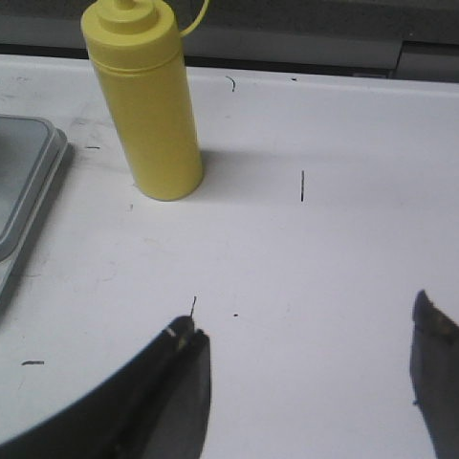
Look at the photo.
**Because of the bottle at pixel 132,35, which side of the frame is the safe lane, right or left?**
Right

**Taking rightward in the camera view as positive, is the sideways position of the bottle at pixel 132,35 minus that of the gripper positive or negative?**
Negative

